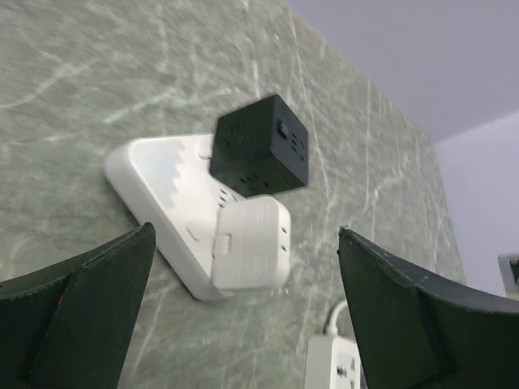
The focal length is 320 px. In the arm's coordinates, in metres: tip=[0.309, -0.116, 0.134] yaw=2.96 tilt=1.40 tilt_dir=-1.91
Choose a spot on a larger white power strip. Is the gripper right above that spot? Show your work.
Larger white power strip: at (155, 190)
Where the gripper would land: (137, 274)
Gap right in the image ≈ -0.017 m (measured parallel to the ground, though from here the point appears right of the landing spot)
Gap up in the image ≈ 0.044 m
Image right, in the arm's axes = (cos(yaw), sin(yaw)) = (cos(2.96), sin(2.96)) = (-0.984, 0.181)
Image up, in the arm's axes = (-sin(yaw), cos(yaw)) = (-0.181, -0.984)
Move = gap right × image right + gap up × image up = -0.017 × (-0.984, 0.181) + 0.044 × (-0.181, -0.984) = (0.009, -0.046) m
Target = tip + move = (0.309, -0.116) + (0.009, -0.046) = (0.318, -0.162) m
Length of the move = √(0.009² + (-0.046)²) = 0.047 m
Lined up (within 0.02 m)? 0.047 ≥ 0.02, so no
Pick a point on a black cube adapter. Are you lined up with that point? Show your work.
Black cube adapter: at (259, 146)
Where the gripper would land: (137, 274)
Gap right in the image ≈ 0.037 m
Gap up in the image ≈ 0.083 m
Image right, in the arm's axes = (cos(yaw), sin(yaw)) = (cos(2.96), sin(2.96)) = (-0.984, 0.181)
Image up, in the arm's axes = (-sin(yaw), cos(yaw)) = (-0.181, -0.984)
Move = gap right × image right + gap up × image up = 0.037 × (-0.984, 0.181) + 0.083 × (-0.181, -0.984) = (-0.051, -0.075) m
Target = tip + move = (0.309, -0.116) + (-0.051, -0.075) = (0.258, -0.191) m
Length of the move = √((-0.051)² + (-0.075)²) = 0.091 m
Lined up (within 0.02 m)? 0.091 ≥ 0.02, so no
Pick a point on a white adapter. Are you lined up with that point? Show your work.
White adapter: at (250, 244)
Where the gripper would land: (137, 274)
Gap right in the image ≈ 0.047 m
Gap up in the image ≈ 0.017 m
Image right, in the arm's axes = (cos(yaw), sin(yaw)) = (cos(2.96), sin(2.96)) = (-0.984, 0.181)
Image up, in the arm's axes = (-sin(yaw), cos(yaw)) = (-0.181, -0.984)
Move = gap right × image right + gap up × image up = 0.047 × (-0.984, 0.181) + 0.017 × (-0.181, -0.984) = (-0.049, -0.008) m
Target = tip + move = (0.309, -0.116) + (-0.049, -0.008) = (0.260, -0.124) m
Length of the move = √((-0.049)² + (-0.008)²) = 0.050 m
Lined up (within 0.02 m)? 0.050 ≥ 0.02, so no
